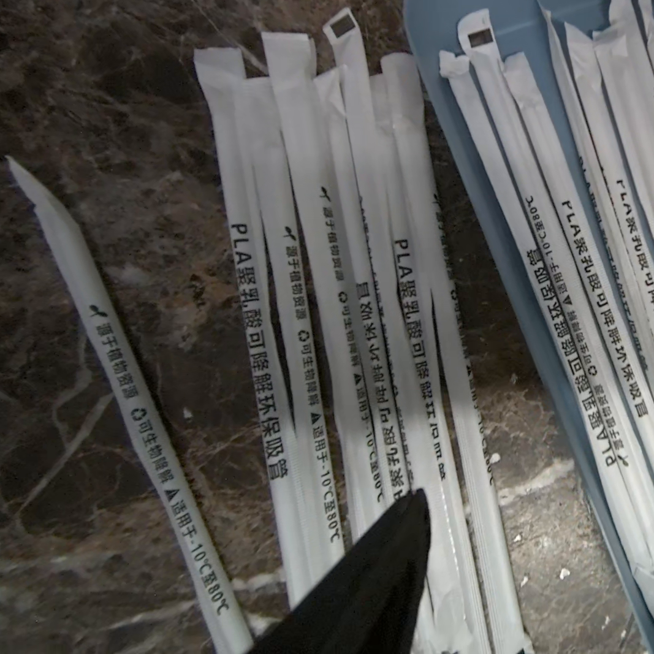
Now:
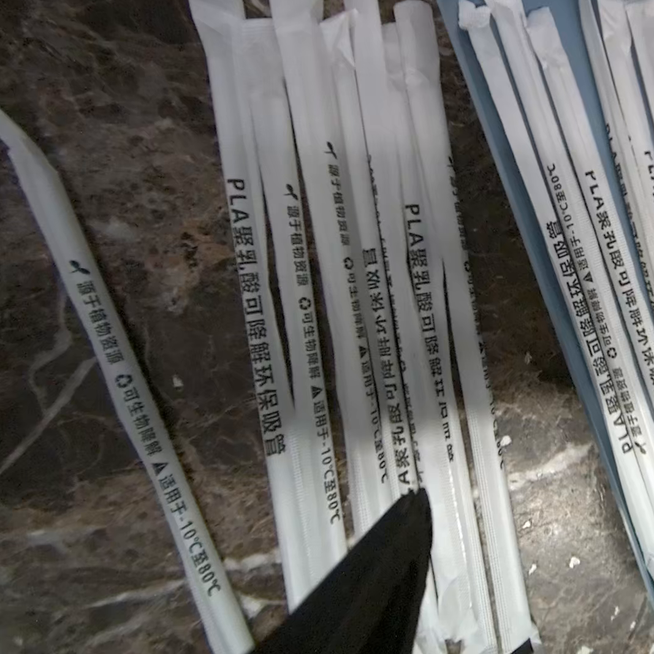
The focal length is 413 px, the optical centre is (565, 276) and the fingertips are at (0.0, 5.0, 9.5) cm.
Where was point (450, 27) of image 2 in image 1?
[428, 77]
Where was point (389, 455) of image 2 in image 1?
[384, 475]
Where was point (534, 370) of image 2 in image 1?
[520, 389]
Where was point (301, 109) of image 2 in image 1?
[297, 158]
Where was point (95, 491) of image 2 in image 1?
[112, 518]
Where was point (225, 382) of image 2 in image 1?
[231, 411]
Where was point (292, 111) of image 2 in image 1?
[289, 160]
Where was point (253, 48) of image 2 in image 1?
[253, 105]
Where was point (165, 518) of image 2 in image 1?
[177, 541]
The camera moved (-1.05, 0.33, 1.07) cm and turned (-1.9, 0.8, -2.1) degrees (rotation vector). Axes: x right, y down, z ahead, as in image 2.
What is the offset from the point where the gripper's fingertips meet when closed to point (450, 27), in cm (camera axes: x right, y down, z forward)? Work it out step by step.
Match in image 1: (428, 77)
Lens distortion: small, but non-square pixels can throw off triangulation
Estimated depth ≈ 14.6 cm
Right of the camera ≈ -4.1 cm
Down from the camera ≈ -8.2 cm
Offset = (right, down, depth) − fingertips = (-4.1, -8.2, 14.6) − (0.0, 5.0, 9.5) = (-4.1, -13.2, 5.1) cm
Would the fingertips close on that exact spot? no
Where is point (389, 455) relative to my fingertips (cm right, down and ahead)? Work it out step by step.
Match in image 1: (384, 475)
Lens distortion: small
Without the rotation = (384, 475) rotated by (1.9, -0.8, 2.1) degrees = (373, 453)
Shift in x = 373 − 389 = -16 px
Pixels from centre = 373 − 565 = -192 px
Depth = (focal length × move right − pixels from centre × move ahead) / shift = (413 × (-1.05) − (-192) × 1.07) / (-16) = (-433.65 − (-205.44)) / (-16) = -228.21 / (-16) = 14.3 cm
Right of the camera ≈ -6.1 cm
Down from the camera ≈ 5.8 cm
Offset = (right, down, depth) − fingertips = (-6.1, 5.8, 14.3) − (0.0, 5.0, 9.5) = (-6.1, 0.8, 4.8) cm
Would the fingertips close on that exact spot? no
